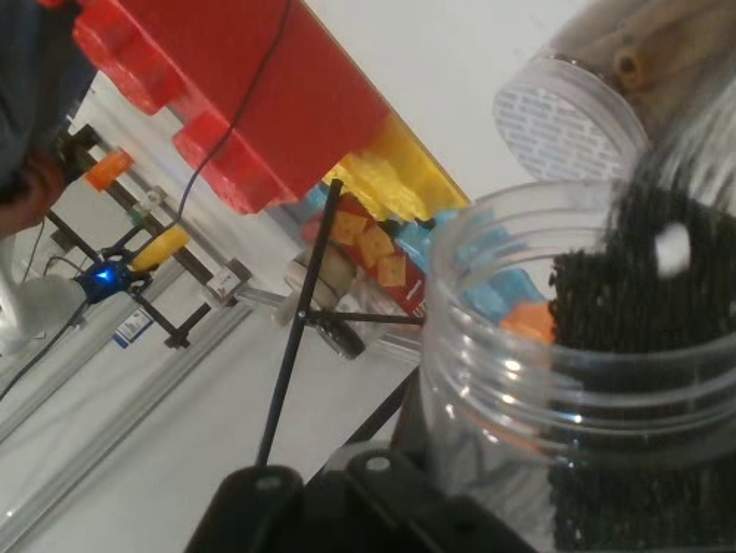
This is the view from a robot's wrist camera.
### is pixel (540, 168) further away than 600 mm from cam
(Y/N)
N.

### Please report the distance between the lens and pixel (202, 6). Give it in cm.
89.2 cm.

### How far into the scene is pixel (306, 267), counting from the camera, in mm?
1157 mm.

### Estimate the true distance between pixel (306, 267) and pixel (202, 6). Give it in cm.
37.8 cm.

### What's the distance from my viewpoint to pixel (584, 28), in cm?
32.3 cm.

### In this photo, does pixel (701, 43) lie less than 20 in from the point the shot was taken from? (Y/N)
Y.

